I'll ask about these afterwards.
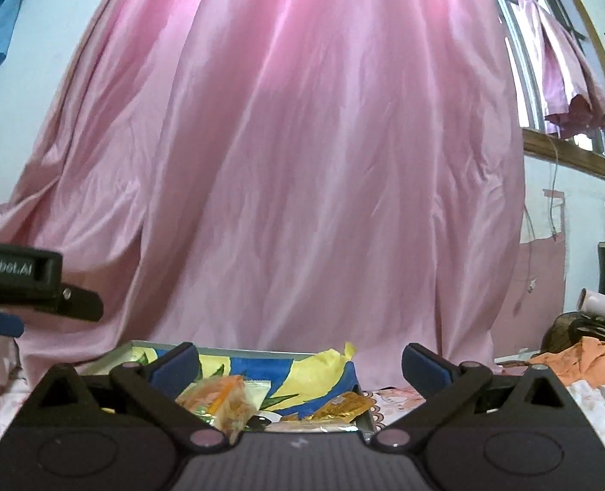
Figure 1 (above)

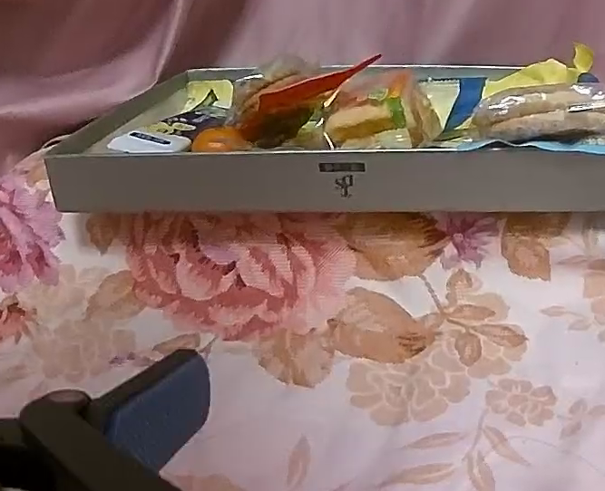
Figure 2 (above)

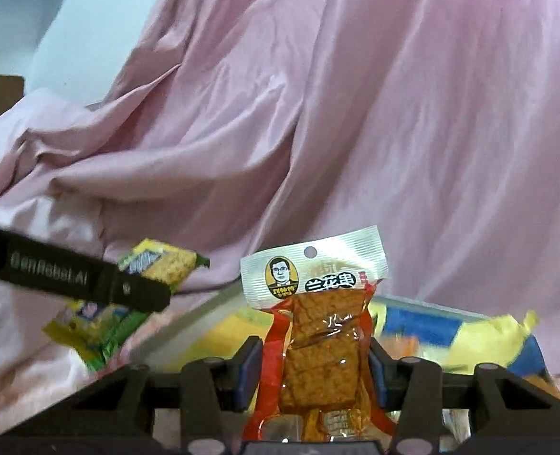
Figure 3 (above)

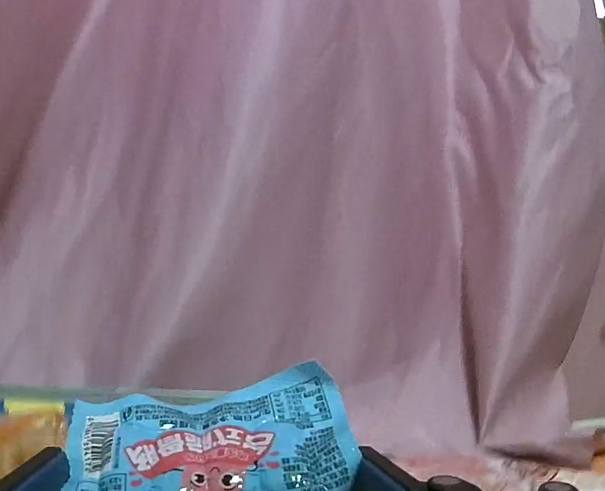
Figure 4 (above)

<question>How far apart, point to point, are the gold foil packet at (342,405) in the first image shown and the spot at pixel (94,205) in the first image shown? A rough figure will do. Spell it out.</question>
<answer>Twenty inches.</answer>
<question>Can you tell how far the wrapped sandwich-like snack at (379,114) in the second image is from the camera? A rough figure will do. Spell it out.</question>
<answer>Fourteen inches.</answer>
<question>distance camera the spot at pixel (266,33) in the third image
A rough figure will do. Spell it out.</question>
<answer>Twenty inches.</answer>
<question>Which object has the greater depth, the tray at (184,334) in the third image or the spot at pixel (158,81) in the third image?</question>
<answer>The spot at pixel (158,81) in the third image.</answer>
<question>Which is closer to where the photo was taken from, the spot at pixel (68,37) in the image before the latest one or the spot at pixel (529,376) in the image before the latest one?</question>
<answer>The spot at pixel (529,376) in the image before the latest one.</answer>
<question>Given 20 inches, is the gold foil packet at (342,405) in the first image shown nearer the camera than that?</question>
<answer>Yes.</answer>
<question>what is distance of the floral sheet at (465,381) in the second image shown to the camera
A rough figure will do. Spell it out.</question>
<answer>Twelve inches.</answer>
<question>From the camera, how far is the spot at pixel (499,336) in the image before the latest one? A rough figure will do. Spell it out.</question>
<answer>Thirteen inches.</answer>
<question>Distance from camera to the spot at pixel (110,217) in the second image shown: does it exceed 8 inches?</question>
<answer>Yes.</answer>
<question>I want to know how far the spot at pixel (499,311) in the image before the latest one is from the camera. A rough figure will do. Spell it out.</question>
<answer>Seventeen inches.</answer>
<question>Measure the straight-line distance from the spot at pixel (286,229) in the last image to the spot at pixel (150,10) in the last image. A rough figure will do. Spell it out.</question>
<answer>Eleven inches.</answer>
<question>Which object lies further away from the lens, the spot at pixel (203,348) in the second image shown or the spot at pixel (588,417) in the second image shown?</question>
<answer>The spot at pixel (203,348) in the second image shown.</answer>
